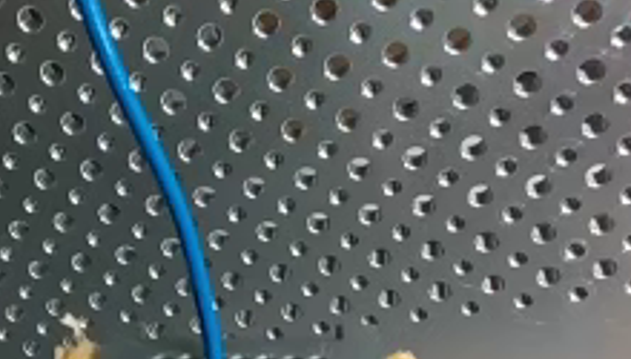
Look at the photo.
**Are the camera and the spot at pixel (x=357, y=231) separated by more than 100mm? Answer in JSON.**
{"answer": true}

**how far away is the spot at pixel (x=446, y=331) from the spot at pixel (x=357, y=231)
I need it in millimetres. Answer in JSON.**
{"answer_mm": 60}

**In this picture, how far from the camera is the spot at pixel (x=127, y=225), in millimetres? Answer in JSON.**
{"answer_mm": 338}

